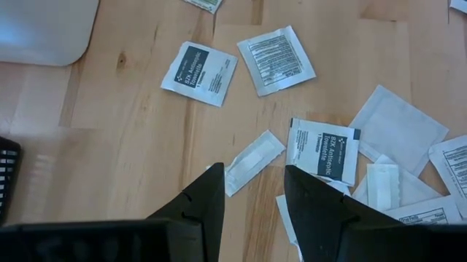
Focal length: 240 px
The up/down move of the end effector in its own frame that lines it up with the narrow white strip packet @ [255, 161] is 3.3 centimeters down.
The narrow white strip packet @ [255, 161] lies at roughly 19.3 centimeters from the camera.
